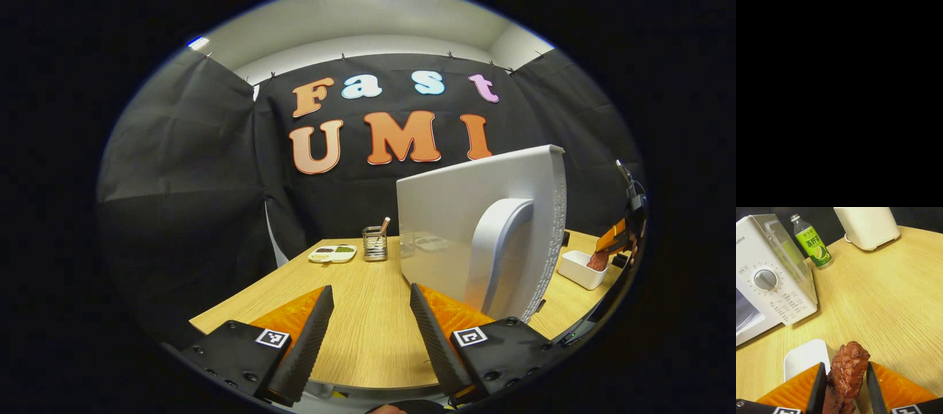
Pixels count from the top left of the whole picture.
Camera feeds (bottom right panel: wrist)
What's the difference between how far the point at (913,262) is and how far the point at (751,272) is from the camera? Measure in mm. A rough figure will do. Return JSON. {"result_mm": 56}
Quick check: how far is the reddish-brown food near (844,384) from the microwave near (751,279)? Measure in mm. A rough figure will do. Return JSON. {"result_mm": 236}
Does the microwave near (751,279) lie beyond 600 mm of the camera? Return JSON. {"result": false}
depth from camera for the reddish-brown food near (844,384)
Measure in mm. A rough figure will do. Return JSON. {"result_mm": 121}
